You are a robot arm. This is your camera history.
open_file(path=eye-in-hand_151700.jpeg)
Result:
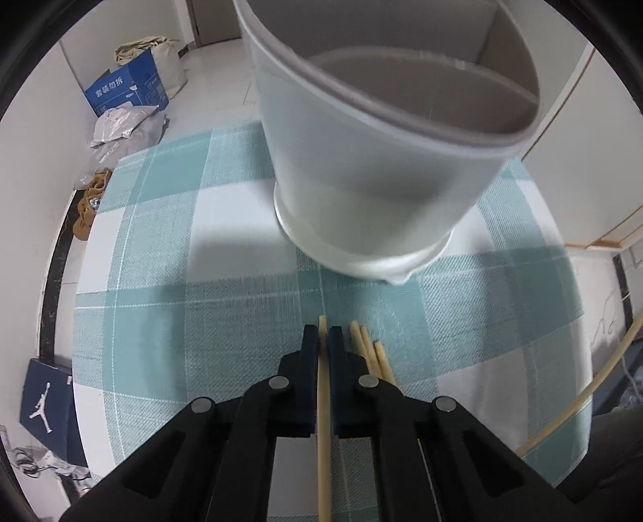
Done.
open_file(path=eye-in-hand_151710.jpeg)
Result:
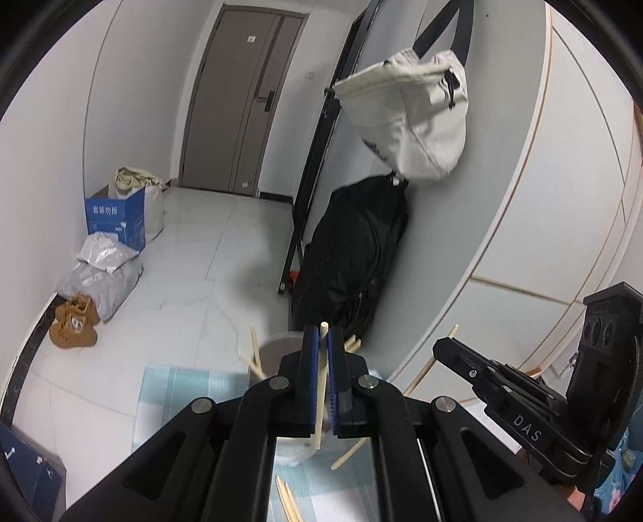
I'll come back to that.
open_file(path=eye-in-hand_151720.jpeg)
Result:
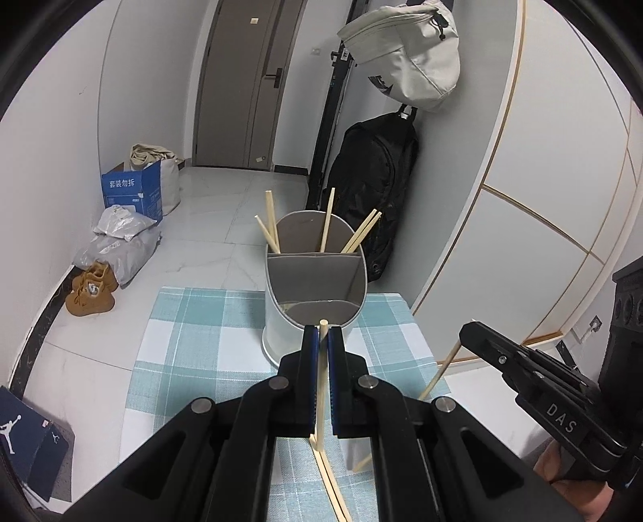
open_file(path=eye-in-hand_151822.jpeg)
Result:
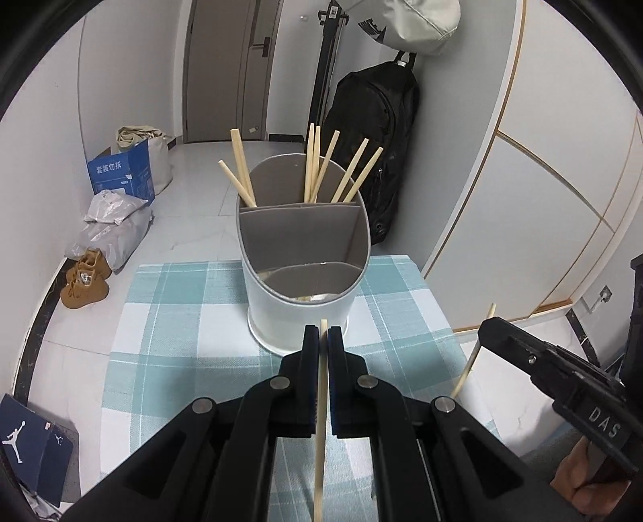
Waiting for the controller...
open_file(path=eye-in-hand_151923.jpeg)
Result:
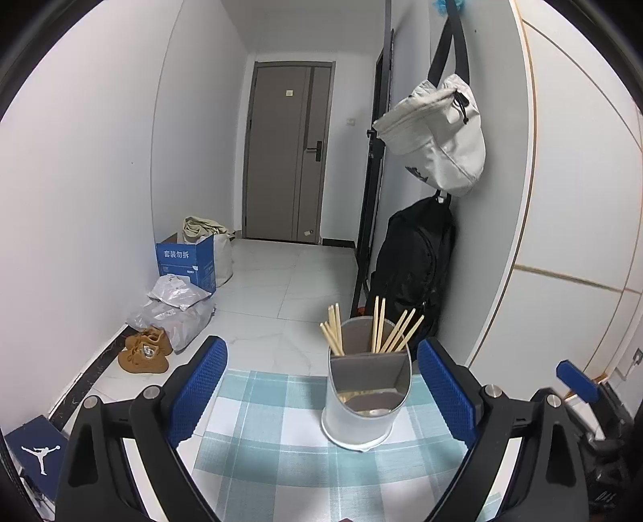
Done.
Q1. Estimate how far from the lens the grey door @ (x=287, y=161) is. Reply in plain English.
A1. Depth: 2.328 meters.

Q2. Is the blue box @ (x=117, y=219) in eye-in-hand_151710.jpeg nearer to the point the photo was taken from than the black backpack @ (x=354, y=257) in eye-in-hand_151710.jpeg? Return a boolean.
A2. False

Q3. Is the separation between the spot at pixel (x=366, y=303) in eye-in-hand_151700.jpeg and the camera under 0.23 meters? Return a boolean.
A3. True

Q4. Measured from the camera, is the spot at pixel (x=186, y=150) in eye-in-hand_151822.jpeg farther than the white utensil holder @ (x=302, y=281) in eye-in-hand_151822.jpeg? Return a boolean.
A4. True

